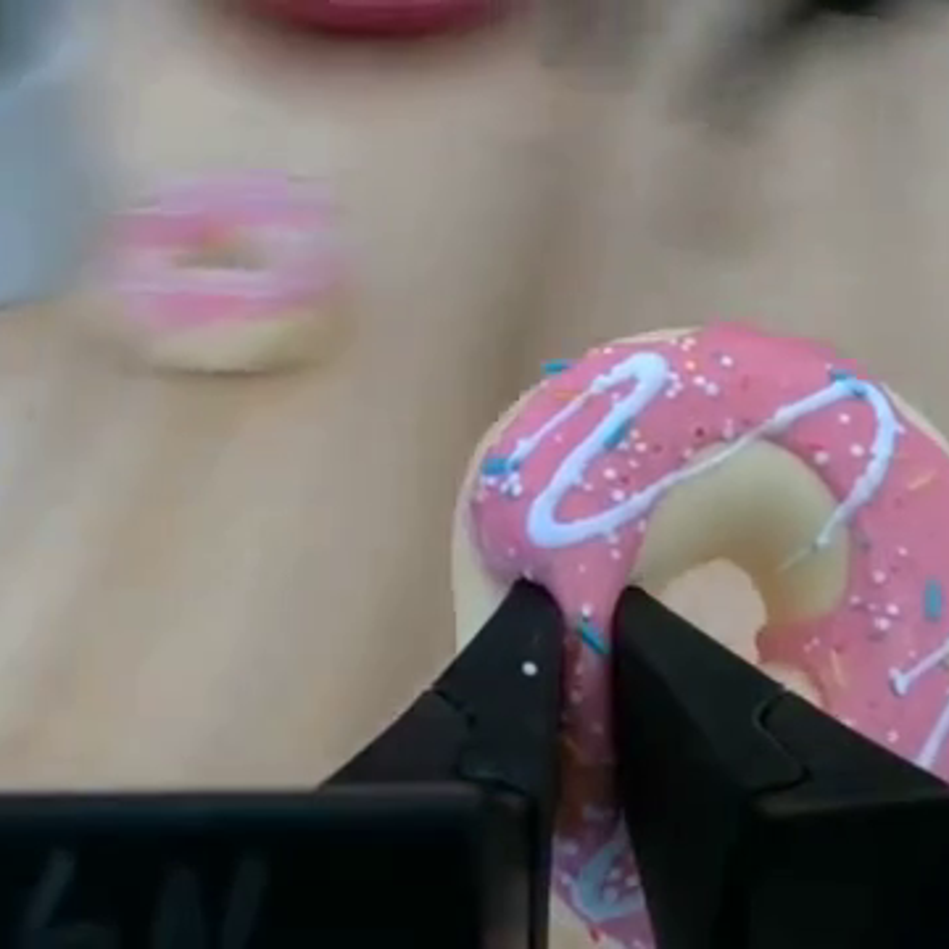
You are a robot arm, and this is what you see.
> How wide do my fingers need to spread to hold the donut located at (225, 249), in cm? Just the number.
7.2
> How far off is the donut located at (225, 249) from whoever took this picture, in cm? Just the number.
29.2
